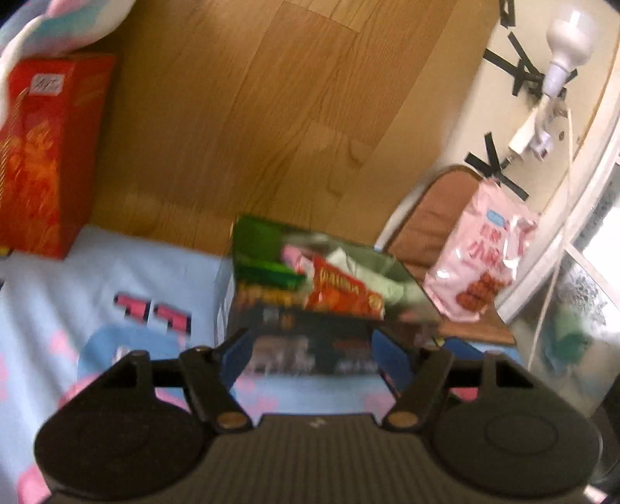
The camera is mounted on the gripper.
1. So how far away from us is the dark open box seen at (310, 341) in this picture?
21.5 cm.
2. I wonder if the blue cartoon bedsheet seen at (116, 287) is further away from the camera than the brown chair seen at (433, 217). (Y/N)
N.
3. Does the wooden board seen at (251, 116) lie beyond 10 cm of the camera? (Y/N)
Y.
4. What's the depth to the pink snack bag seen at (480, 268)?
39.7 cm.
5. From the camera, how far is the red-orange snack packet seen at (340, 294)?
25.3 cm.
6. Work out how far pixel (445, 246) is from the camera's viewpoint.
42.2 cm.
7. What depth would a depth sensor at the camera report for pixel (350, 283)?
27.3 cm.
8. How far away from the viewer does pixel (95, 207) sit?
27.7 cm.
